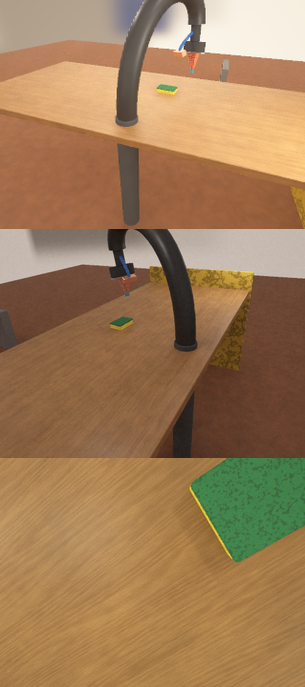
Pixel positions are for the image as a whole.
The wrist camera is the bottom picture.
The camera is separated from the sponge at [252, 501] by 15.8 centimeters.
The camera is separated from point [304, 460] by 14.9 centimeters.
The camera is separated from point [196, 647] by 21.6 centimeters.
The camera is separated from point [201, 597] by 20.4 centimeters.
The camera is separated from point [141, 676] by 23.0 centimeters.
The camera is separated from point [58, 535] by 20.6 centimeters.
